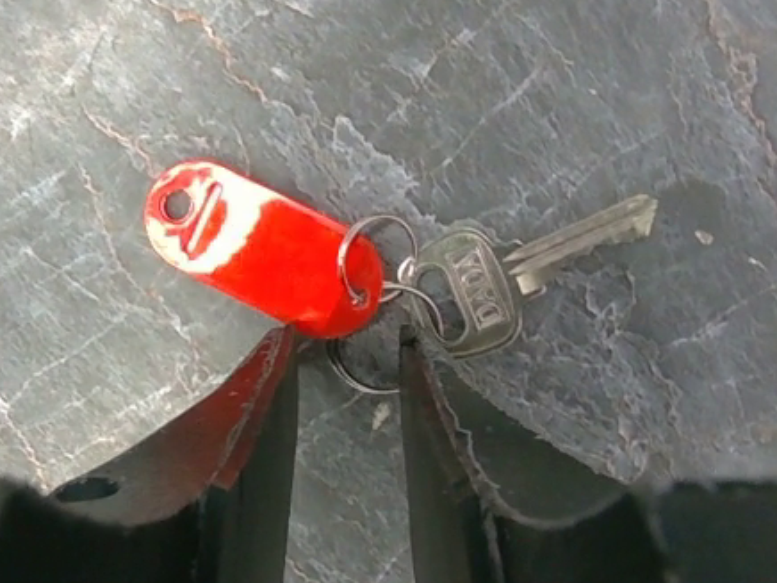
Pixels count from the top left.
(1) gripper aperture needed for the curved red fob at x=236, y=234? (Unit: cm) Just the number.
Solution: 2.1
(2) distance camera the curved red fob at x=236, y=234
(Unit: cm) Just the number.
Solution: 14.6
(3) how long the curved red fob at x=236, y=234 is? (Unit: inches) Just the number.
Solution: 1.9
